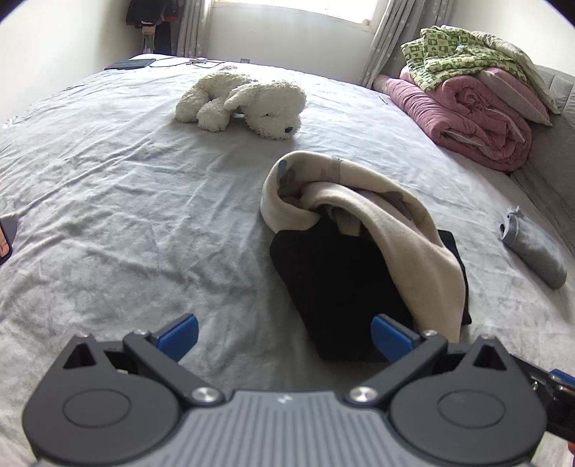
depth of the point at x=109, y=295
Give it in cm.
21 cm.
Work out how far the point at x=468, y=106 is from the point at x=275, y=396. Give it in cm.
110 cm.
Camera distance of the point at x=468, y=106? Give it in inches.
28 in.
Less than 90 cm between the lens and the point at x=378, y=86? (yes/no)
No.
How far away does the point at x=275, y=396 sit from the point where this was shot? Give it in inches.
2 in.
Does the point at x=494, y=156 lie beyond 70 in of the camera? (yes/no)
No.
